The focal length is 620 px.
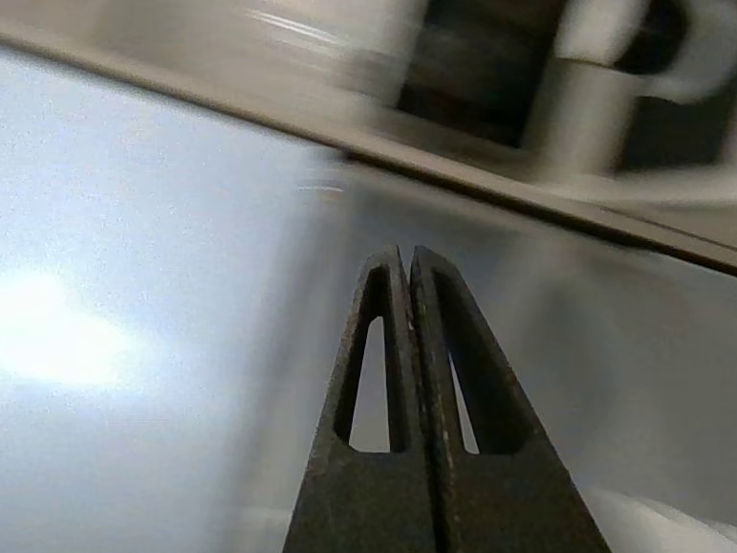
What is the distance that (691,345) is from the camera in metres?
0.737

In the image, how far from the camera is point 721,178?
501 millimetres

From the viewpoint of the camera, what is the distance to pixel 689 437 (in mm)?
742

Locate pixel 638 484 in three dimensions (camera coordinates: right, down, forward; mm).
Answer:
(321, 248, 737)

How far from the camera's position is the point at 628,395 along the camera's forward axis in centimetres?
73.0

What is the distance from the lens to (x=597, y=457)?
0.729 m

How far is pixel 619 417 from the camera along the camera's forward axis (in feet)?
2.395

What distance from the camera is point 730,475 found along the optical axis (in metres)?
0.752

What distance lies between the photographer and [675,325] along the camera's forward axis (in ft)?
2.409

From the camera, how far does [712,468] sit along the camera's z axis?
0.748 metres
